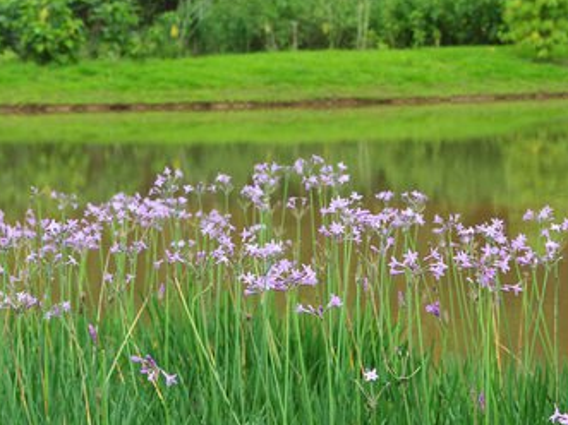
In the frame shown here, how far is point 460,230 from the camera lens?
2.97m

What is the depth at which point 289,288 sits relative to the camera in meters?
2.69

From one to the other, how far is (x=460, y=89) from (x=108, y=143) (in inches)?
274

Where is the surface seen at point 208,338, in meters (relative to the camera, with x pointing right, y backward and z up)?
(-0.18, -3.38, -0.29)

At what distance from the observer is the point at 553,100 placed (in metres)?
18.6

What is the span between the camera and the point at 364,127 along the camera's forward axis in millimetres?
14424

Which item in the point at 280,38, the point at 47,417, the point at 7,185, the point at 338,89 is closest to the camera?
the point at 47,417

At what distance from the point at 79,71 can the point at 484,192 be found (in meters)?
10.8

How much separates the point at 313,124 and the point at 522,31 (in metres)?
6.44

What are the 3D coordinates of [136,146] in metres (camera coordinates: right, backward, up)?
(-1.28, -12.61, 0.57)

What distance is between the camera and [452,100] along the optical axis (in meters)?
18.6

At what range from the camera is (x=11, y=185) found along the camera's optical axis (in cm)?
967

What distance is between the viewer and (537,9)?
797 inches

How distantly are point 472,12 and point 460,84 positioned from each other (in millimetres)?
3544

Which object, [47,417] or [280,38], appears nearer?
[47,417]

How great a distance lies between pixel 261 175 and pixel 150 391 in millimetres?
528

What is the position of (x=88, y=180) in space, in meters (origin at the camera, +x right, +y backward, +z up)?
(-1.34, -9.92, 0.22)

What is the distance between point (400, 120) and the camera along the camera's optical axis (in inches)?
604

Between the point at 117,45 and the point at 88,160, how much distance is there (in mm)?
9493

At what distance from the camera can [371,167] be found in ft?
34.9

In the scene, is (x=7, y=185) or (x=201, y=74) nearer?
(x=7, y=185)

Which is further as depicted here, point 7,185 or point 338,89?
point 338,89

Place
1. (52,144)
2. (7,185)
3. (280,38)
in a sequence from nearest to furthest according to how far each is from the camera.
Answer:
1. (7,185)
2. (52,144)
3. (280,38)
